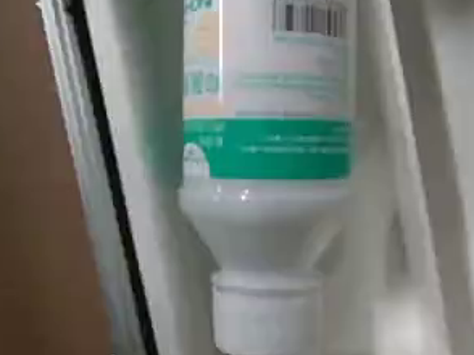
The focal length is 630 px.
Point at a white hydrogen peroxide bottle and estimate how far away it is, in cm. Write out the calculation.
Location: (268, 5)
Opposite edges: (184, 149), (350, 150)
Span in the image = sqrt((350 - 184)**2 + (150 - 149)**2) = 166 px
Physical span ~ 4.0 cm
Depth = focal length * physical span / span in the image = 630 * 4.0 / 166 = 15.2 cm
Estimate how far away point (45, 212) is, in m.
0.264
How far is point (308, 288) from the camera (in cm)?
15.6
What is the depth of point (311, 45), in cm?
14.6
